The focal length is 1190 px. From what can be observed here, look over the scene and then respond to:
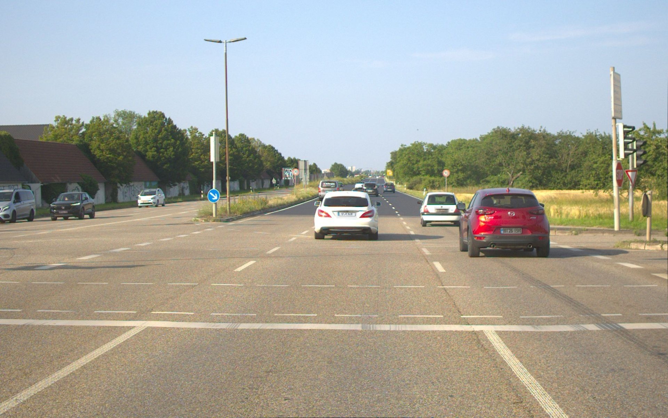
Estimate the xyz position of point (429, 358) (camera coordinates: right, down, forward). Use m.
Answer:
(0.92, 1.43, 11.20)

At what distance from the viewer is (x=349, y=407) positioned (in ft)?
28.6

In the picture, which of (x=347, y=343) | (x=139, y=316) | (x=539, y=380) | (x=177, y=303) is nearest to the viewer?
(x=539, y=380)

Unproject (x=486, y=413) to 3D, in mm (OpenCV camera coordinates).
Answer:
(1096, 1468, 8439)

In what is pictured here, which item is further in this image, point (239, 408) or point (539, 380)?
point (539, 380)

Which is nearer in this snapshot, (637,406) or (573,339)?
(637,406)

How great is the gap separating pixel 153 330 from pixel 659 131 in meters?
68.4

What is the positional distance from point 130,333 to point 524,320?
482 cm

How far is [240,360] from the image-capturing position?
11.0 metres

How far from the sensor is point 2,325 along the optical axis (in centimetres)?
1344

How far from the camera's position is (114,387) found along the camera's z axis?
940 cm

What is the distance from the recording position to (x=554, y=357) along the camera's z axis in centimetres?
1139

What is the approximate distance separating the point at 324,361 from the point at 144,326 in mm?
3355

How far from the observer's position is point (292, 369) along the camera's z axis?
10517 mm

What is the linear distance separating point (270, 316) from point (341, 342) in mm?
2646

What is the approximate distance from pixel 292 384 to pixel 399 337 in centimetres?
337

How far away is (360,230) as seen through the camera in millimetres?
33375

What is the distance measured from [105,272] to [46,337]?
32.0 ft

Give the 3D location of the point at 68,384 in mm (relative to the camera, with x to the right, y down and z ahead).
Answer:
(-2102, 1424, 9511)

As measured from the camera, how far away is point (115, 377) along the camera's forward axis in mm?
9920

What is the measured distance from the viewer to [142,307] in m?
15.6

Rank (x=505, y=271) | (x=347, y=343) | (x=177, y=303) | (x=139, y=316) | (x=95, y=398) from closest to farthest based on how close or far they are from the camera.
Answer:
(x=95, y=398)
(x=347, y=343)
(x=139, y=316)
(x=177, y=303)
(x=505, y=271)
